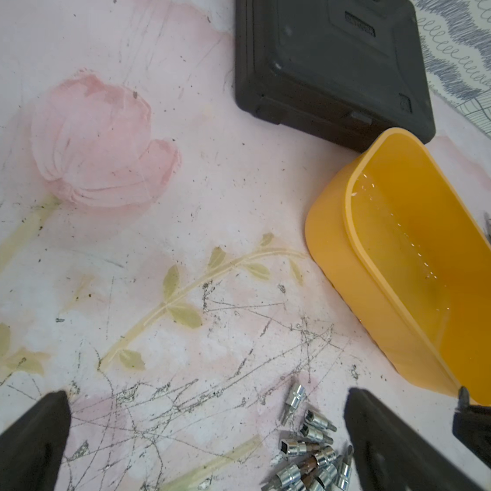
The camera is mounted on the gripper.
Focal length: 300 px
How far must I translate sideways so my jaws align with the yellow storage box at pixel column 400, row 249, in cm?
For the yellow storage box at pixel column 400, row 249: 23.5 cm right.
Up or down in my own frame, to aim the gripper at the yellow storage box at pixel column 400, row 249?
To aim directly at the yellow storage box at pixel column 400, row 249, the end effector must shift, in its own frame, down.
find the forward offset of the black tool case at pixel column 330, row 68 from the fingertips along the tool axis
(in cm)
24.2 cm forward.
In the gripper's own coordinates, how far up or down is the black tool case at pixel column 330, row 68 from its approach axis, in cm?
The up/down move of the end effector in its own frame that lines it up with the black tool case at pixel column 330, row 68 is 9.9 cm up.
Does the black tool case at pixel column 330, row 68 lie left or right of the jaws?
The answer is right.
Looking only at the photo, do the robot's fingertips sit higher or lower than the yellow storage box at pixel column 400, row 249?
The robot's fingertips are lower in the photo.
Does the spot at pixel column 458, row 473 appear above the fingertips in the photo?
No.
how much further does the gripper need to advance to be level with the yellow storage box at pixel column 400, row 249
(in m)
0.252 m more.
